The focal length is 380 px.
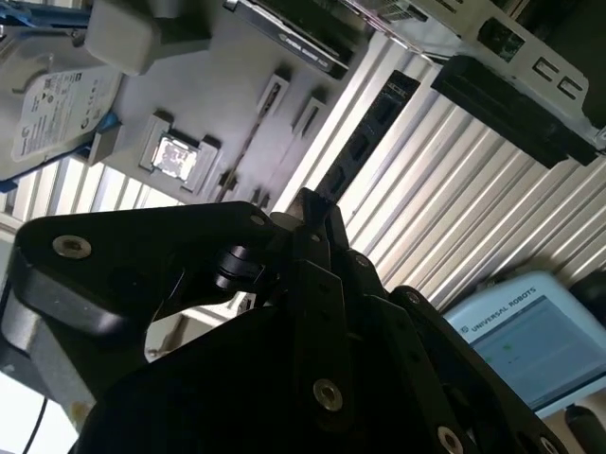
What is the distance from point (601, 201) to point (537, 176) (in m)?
0.078

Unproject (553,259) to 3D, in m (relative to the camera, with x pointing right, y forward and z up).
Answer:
(0.275, 0.406, -0.036)

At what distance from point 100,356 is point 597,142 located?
0.225 metres

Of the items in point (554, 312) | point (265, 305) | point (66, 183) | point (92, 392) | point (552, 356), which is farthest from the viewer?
point (552, 356)

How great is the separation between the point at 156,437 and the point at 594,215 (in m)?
0.462

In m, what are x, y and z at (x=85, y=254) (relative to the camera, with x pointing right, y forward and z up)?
(-0.042, 0.072, -0.006)

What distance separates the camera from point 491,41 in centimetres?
15.7

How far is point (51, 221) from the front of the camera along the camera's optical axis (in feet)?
0.249

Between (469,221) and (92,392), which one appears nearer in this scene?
(92,392)

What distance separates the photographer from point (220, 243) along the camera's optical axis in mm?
99

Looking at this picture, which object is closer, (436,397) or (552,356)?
(436,397)

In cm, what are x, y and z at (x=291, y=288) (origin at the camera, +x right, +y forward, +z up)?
(-0.3, 9.1, -1.5)

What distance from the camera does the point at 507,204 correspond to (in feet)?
1.235

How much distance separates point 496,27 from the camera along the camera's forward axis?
15.5 cm

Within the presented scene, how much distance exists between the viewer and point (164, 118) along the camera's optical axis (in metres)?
0.329

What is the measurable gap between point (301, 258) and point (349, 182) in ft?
0.175

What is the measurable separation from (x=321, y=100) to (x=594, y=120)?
0.202 metres

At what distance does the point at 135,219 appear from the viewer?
88 millimetres

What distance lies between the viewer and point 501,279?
410mm

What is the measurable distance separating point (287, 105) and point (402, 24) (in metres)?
0.136

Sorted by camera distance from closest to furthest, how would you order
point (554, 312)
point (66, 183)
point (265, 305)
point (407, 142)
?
point (265, 305), point (407, 142), point (66, 183), point (554, 312)

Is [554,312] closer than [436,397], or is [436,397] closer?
[436,397]

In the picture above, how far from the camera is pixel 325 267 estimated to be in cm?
10.5
